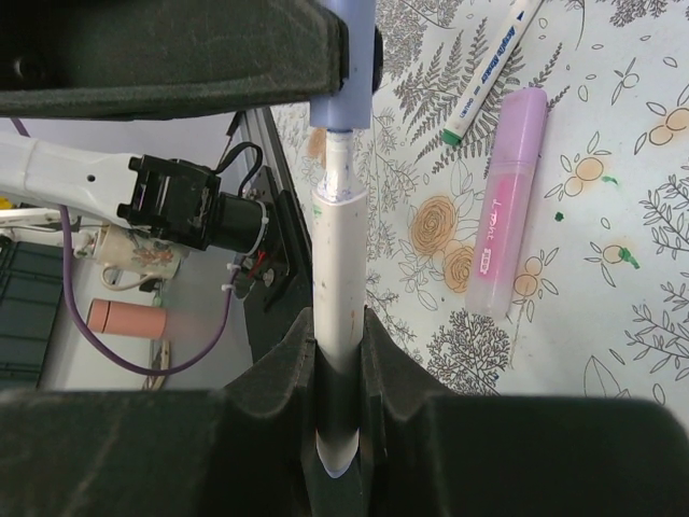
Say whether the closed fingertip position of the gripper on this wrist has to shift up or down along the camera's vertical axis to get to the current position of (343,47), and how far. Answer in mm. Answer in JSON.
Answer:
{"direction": "up", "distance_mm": 58}

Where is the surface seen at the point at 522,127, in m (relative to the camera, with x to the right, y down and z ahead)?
(0.088, -0.067, 0.209)

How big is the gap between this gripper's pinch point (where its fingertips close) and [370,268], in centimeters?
16.8

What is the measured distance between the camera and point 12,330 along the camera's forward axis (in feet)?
6.799

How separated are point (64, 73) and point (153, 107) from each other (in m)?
0.029

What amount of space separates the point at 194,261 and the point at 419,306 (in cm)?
58.8

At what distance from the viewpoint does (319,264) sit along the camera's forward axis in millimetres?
97

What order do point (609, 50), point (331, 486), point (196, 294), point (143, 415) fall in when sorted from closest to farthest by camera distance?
point (143, 415) → point (609, 50) → point (331, 486) → point (196, 294)

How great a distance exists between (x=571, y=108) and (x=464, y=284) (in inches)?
4.12

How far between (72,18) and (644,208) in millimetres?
201

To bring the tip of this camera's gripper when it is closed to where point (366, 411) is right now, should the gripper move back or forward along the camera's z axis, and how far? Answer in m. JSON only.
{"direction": "back", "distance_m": 0.066}

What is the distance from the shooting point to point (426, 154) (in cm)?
29.2

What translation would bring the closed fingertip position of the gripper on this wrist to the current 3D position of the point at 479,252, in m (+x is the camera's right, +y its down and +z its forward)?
(0.070, -0.025, 0.067)

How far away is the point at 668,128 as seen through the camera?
6.72 inches

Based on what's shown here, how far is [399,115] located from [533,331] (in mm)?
201

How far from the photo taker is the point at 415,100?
1.038 feet

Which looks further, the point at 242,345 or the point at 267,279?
the point at 242,345

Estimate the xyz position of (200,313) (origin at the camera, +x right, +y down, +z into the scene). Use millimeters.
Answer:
(-222, 78, 651)

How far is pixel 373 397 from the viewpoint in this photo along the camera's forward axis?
2.90 inches

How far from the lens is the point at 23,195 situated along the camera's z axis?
376 mm

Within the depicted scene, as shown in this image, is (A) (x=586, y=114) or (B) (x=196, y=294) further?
(B) (x=196, y=294)

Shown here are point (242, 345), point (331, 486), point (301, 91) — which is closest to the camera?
point (301, 91)

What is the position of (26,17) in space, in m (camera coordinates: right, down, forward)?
(-0.070, -0.054, 0.092)

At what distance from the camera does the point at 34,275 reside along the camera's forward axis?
225.0 centimetres

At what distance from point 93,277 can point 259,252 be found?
2.478m

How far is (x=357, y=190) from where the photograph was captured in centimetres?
9.1

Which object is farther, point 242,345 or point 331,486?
point 242,345
